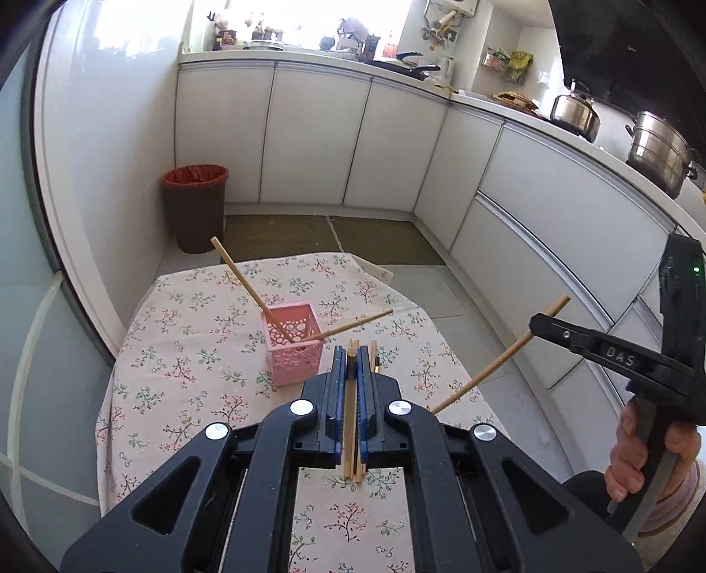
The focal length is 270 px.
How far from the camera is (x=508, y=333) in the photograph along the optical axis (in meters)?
0.870

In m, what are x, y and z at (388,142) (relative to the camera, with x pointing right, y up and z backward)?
(0.163, 0.666, -1.108)

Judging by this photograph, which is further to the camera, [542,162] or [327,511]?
[542,162]

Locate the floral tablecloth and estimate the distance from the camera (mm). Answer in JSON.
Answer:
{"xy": [186, 352], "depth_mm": 374}

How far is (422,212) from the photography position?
1.344 m

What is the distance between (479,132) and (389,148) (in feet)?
1.389

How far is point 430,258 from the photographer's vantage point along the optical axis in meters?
1.256

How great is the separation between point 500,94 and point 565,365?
1307 mm

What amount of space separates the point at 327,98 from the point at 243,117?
0.347 m

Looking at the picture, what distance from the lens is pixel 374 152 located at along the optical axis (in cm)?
113.1

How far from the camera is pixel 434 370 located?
457 millimetres

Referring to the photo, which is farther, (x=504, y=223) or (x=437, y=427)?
(x=504, y=223)

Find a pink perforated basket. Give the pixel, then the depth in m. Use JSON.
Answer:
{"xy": [292, 348], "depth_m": 0.319}

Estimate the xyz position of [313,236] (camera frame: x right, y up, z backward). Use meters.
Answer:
(-0.172, 0.226, -1.176)

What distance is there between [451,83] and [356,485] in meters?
1.925

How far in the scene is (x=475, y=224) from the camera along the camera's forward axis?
99.3 centimetres

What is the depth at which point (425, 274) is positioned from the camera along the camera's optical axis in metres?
1.142

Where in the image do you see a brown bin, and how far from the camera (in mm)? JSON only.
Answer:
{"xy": [194, 208], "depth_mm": 807}

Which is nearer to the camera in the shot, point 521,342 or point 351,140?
point 521,342

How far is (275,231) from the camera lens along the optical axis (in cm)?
114.4
